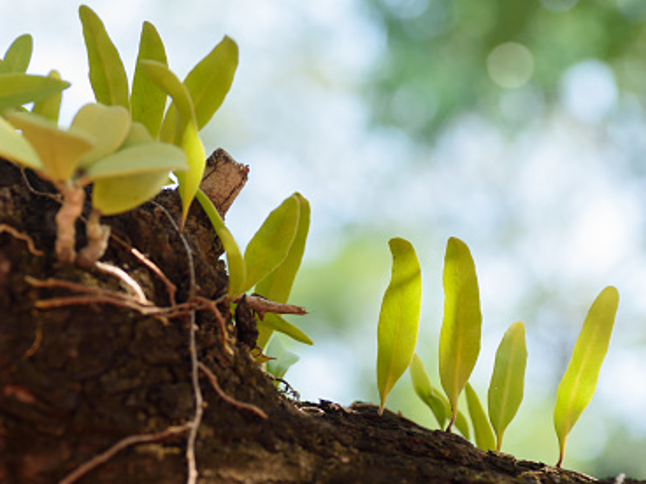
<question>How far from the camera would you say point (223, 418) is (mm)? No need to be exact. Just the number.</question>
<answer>255</answer>
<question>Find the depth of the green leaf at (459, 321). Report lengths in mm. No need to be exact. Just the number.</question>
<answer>310</answer>
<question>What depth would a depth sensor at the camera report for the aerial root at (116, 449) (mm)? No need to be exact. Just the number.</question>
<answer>235</answer>
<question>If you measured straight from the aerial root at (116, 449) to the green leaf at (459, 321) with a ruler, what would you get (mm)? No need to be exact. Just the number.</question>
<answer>120</answer>
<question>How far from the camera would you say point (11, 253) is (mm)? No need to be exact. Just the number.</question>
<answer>243</answer>
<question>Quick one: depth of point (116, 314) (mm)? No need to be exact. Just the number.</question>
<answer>247</answer>
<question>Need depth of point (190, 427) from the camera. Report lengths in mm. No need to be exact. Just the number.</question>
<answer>242</answer>
